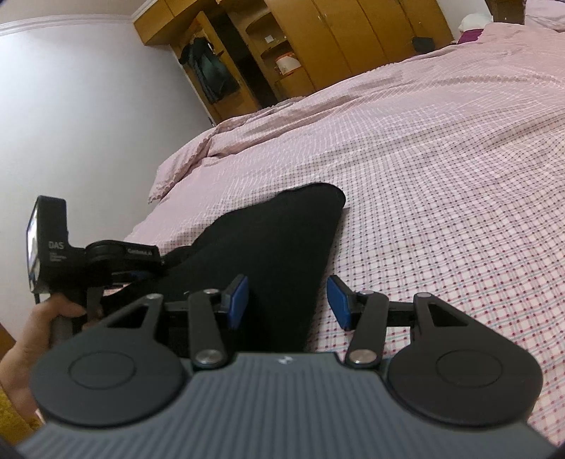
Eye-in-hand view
What is the distance between the camera and the wardrobe at pixel (353, 39)?
=> 7.0 feet
Point (223, 161) is it farther from camera than the spot at pixel (288, 65)?
=> no
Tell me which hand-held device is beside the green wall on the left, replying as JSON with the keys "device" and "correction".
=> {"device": "a black device held in a person's hand", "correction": "the wall on the left is white or pale grey, not green"}
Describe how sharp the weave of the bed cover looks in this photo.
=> The weave of the bed cover is fairly sharp and its fine pattern is easy to see.
How far off is point (309, 313) from whoever took this picture?
=> 0.5 feet
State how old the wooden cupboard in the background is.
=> The photo can't show the cupboard's age, so I can't tell.
